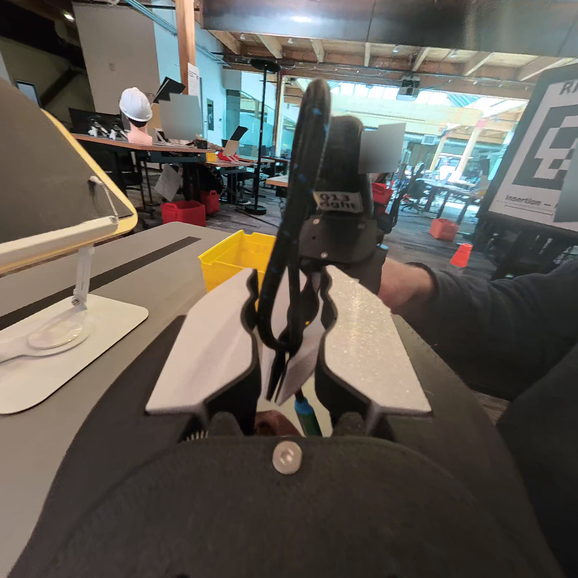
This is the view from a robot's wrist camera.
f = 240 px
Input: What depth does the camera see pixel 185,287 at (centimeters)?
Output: In this image, the depth of pixel 185,287 is roughly 55.8 cm.
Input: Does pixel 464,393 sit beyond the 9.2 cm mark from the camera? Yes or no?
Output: No.
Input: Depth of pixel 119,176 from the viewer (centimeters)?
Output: From the lens, pixel 119,176 is about 221.2 cm away.
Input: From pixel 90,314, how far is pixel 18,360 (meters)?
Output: Pixel 18,360 lies at a distance from pixel 90,314 of about 0.114 m.
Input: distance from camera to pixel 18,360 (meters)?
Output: From the viewpoint of this photo, pixel 18,360 is 0.337 m away.
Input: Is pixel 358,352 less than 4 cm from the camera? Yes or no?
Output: No.
